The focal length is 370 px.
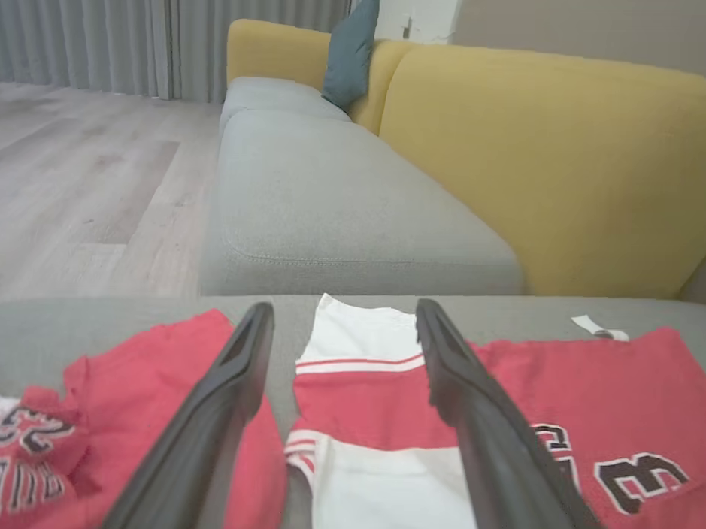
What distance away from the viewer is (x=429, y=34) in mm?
1807

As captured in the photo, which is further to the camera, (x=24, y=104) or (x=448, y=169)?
(x=24, y=104)

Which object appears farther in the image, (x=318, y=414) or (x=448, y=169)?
(x=448, y=169)

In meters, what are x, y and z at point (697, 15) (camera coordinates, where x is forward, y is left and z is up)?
(0.738, -0.704, 0.511)

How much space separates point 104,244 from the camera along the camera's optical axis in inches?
41.81

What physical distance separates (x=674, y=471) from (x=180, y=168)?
1.890 m

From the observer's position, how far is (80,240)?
1059 mm

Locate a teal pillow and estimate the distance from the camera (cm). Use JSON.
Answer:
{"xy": [351, 46], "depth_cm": 165.2}

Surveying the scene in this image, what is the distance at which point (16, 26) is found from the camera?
2.607 m

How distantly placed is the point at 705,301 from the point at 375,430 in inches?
31.88

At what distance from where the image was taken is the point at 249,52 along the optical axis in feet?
7.894

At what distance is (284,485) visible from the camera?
0.202 m

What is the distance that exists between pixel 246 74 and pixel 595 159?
242.1 cm

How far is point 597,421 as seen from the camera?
28.8cm

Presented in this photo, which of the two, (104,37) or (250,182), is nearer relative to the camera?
(250,182)

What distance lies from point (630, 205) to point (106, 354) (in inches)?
28.07

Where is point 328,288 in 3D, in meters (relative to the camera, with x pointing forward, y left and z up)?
(0.552, 0.037, -0.037)

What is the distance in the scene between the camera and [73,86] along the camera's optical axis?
288.6cm
